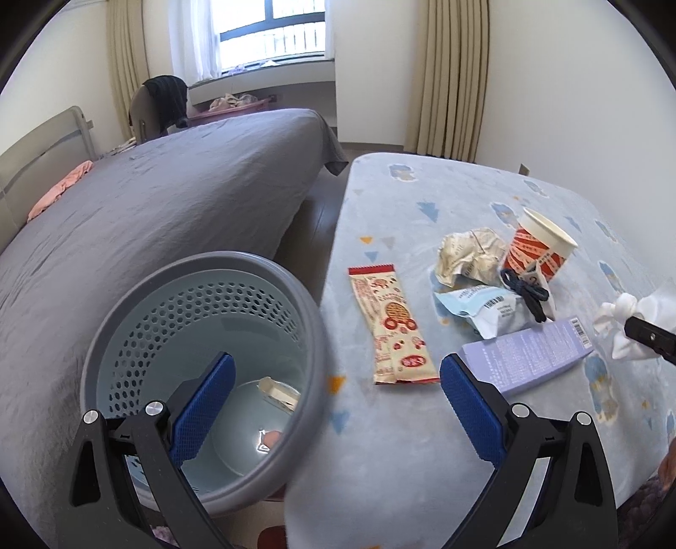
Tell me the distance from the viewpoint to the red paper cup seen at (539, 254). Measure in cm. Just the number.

19.1

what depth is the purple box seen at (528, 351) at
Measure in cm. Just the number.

15.8

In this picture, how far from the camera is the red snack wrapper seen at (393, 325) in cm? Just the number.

19.5

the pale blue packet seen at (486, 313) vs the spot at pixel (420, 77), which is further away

spot at pixel (420, 77)

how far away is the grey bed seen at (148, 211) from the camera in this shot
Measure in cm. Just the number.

35.1

